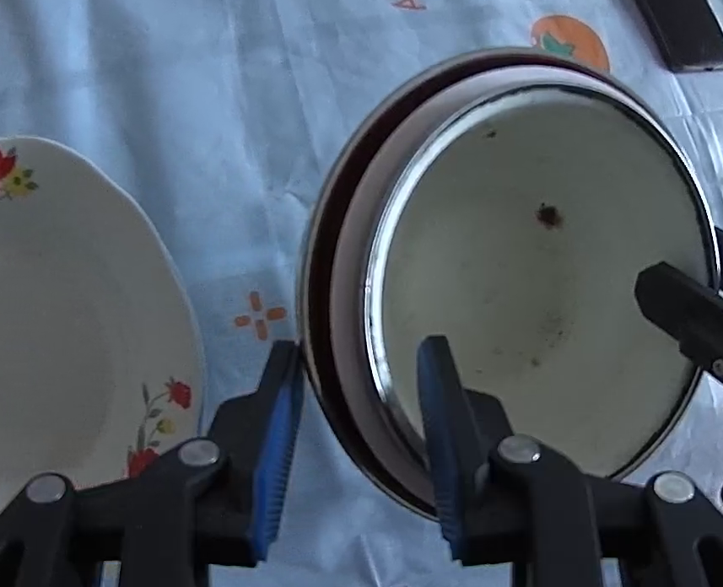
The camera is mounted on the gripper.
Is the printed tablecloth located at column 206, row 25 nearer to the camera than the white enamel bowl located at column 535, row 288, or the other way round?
white enamel bowl
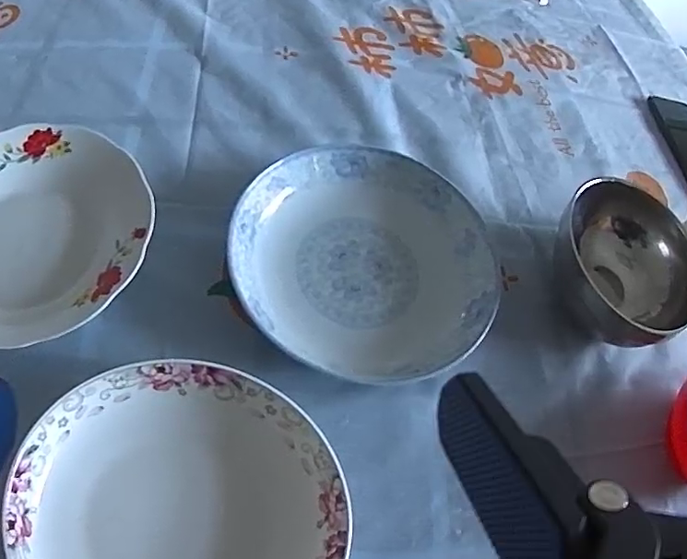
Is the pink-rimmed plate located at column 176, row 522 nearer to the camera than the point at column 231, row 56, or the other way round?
pink-rimmed plate located at column 176, row 522
